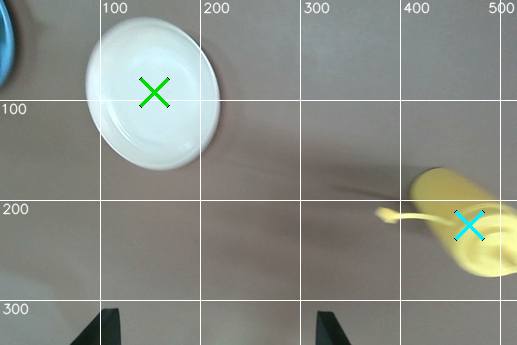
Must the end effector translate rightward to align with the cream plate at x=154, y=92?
No.
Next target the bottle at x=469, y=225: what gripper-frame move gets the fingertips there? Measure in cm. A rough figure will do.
21 cm to the right; 2 cm up; 13 cm forward.
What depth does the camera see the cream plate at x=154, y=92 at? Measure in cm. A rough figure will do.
Roughly 48 cm.
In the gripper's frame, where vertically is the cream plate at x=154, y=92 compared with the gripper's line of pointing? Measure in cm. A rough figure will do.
17 cm up.
